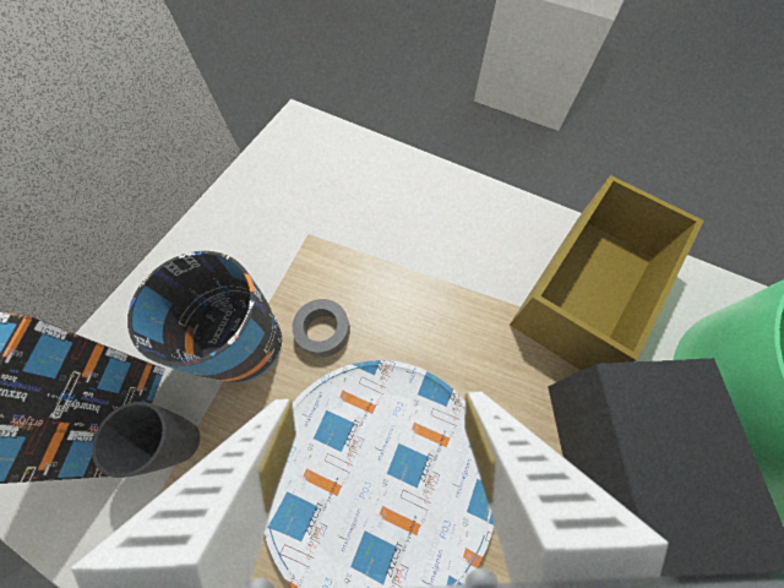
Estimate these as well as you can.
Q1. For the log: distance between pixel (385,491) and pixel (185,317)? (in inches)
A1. 8.9 inches

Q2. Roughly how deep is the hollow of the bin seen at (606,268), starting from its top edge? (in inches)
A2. 2.5 inches

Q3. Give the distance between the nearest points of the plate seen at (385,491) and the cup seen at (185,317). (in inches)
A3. 1.6 inches

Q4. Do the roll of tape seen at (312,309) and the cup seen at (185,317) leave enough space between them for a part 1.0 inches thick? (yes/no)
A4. No

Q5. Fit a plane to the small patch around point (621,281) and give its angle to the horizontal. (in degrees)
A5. 0 deg

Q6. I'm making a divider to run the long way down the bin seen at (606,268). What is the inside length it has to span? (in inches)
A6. 5.8 inches

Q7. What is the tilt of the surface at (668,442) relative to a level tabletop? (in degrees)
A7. 0 deg

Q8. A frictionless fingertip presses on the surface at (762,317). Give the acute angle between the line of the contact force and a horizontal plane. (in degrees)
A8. 0 deg

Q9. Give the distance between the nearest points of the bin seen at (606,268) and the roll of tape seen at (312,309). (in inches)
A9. 6.1 inches

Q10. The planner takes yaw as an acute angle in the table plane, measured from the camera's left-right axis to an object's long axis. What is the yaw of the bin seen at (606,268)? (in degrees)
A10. 53 deg

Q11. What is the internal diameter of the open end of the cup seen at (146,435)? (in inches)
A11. 1.8 inches

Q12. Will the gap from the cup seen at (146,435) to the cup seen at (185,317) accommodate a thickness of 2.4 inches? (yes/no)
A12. No

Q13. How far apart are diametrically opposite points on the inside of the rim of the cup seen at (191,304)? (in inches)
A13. 3.3 inches

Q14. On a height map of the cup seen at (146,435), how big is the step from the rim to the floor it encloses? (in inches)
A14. 2.5 inches

